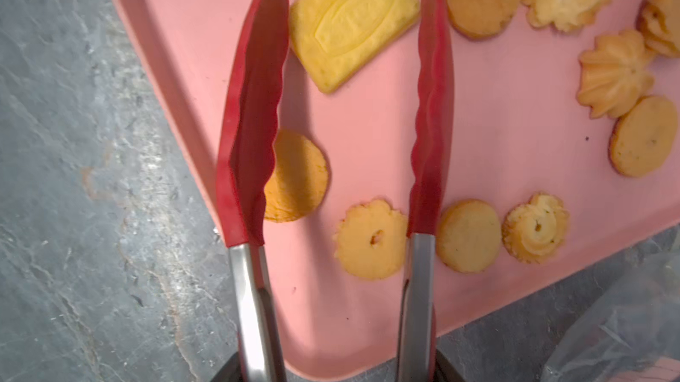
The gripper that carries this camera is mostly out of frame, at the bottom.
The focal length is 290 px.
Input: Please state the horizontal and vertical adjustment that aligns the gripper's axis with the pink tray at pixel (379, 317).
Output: right: 23 mm; down: 39 mm
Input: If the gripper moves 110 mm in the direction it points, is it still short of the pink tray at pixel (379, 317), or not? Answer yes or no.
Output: no
